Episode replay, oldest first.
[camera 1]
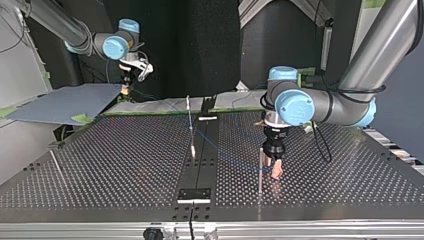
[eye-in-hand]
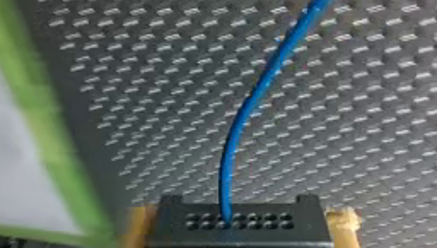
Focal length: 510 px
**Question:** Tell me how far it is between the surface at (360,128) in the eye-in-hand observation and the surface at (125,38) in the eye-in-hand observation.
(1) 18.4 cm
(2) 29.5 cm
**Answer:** (1)

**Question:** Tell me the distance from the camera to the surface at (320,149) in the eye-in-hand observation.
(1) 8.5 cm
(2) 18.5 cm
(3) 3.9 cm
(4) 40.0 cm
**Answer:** (4)

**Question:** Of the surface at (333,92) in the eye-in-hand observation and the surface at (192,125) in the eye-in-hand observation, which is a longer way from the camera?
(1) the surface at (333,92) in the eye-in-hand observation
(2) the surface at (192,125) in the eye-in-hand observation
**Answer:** (2)

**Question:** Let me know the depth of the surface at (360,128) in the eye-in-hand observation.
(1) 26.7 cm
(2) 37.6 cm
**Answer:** (2)

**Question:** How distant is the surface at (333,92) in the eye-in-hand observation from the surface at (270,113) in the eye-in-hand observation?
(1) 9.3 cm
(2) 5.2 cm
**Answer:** (2)

